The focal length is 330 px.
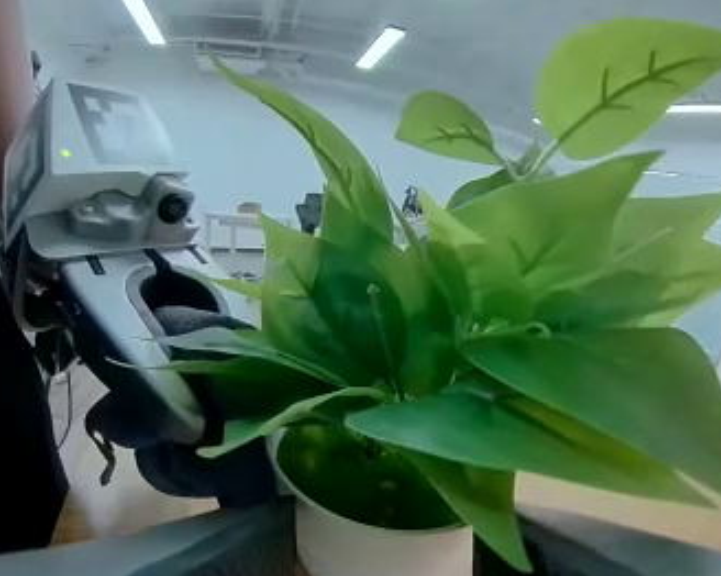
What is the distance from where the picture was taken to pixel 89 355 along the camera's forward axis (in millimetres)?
123

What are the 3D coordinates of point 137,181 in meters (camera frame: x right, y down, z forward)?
(-0.121, -0.061, 0.162)

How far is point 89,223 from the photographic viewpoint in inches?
5.44

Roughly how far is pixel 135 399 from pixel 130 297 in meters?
0.049

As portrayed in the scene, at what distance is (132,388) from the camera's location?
121 mm

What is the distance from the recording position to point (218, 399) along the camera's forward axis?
0.435 feet

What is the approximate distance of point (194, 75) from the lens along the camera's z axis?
13.477ft

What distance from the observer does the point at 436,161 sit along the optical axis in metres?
5.227

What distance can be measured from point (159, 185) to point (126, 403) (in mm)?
116

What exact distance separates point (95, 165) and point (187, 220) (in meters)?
0.065

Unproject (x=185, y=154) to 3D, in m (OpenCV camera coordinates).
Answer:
(-2.480, -1.946, 4.368)

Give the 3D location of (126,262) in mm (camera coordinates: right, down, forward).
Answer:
(-122, -16, 155)

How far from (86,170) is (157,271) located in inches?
2.51

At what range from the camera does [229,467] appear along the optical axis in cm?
13.7

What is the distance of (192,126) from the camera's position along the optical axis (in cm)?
429.4

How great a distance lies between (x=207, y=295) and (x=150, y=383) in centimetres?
7.3

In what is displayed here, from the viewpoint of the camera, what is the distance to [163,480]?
0.451 ft
